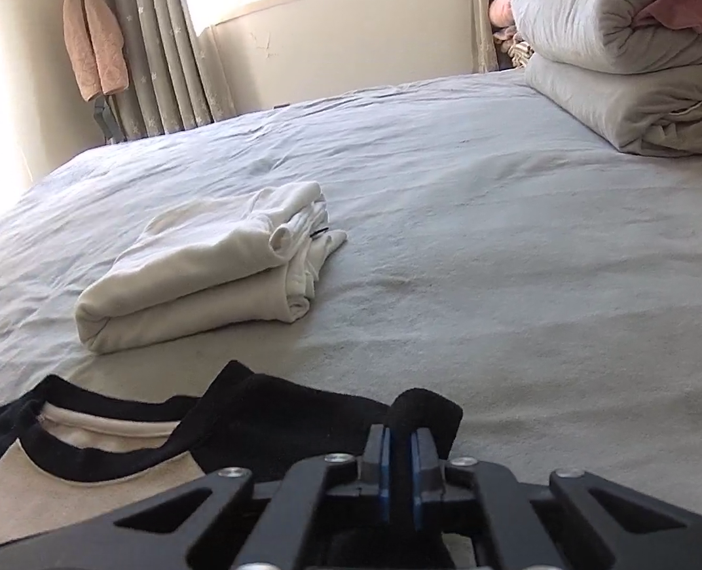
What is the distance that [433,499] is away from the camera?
0.286 ft

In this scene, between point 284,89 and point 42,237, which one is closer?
point 42,237

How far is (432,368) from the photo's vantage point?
23.0 centimetres

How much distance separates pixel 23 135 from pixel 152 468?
7.917 ft

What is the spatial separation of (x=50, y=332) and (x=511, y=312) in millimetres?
375

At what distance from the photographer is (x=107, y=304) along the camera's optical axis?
1.009 feet

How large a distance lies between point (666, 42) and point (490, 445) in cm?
47.8

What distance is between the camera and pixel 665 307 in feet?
0.729

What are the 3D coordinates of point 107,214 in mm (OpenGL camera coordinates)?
(-393, 118, -709)

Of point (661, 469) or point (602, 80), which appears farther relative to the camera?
point (602, 80)

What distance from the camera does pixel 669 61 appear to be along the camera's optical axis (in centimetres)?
40.1

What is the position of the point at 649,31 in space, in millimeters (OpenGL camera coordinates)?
(307, 280, -396)

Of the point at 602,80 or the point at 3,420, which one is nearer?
the point at 3,420

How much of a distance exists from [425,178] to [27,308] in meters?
0.445

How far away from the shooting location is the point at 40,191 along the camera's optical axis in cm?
124.2

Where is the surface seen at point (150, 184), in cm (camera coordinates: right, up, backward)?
(-36.6, 18.5, -82.1)

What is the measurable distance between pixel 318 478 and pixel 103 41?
258.7cm

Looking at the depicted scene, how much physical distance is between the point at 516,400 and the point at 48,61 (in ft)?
8.905

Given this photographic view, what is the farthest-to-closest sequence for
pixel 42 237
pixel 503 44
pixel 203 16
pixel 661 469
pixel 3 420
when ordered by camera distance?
1. pixel 203 16
2. pixel 503 44
3. pixel 42 237
4. pixel 3 420
5. pixel 661 469

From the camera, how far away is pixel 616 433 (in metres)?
0.168

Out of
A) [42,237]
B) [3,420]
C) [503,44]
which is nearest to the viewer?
[3,420]

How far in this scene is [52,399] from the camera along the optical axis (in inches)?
10.14

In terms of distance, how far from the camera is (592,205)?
0.347m
